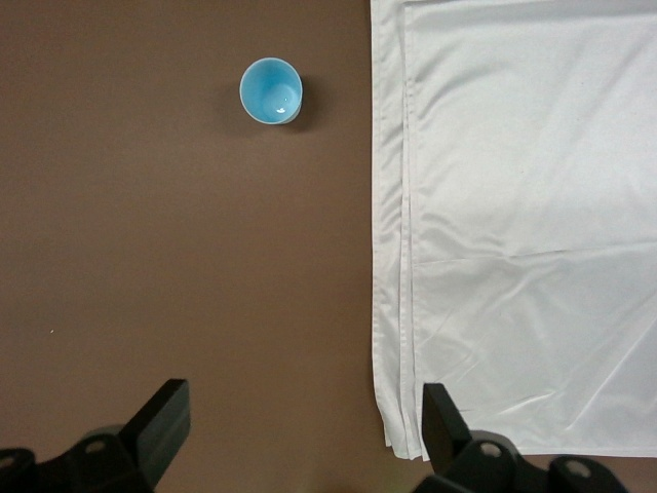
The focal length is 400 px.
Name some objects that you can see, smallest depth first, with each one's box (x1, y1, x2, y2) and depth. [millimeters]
1. blue cup: [239, 58, 303, 124], 544 mm
2. white cloth: [373, 0, 657, 457], 563 mm

